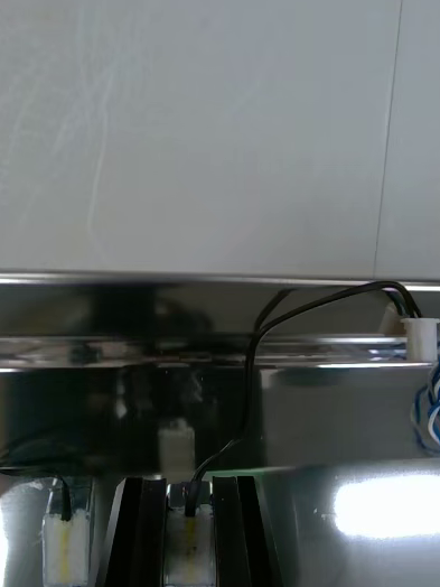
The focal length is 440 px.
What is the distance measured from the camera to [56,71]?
0.319ft

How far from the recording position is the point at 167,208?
0.108m

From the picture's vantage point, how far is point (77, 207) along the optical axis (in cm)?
10.4

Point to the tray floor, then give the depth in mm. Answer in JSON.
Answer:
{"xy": [386, 520], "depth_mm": 138}

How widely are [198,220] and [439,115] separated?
70 millimetres

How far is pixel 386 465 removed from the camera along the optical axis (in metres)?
0.133

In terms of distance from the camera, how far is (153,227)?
4.25 inches

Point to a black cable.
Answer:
(274, 324)

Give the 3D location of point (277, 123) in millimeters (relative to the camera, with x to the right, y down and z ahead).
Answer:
(14, -42, 109)

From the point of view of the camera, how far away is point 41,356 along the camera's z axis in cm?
10.7

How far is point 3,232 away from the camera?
3.99 inches

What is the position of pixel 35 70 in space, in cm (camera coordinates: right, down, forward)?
(-4.2, -5.1, 9.6)

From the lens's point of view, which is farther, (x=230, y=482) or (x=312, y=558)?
(x=312, y=558)

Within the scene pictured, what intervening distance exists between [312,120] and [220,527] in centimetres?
9.6

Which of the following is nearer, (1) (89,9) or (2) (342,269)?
(1) (89,9)

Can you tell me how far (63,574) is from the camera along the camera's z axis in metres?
0.106

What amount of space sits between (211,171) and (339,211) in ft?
0.117

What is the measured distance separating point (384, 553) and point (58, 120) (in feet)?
0.510
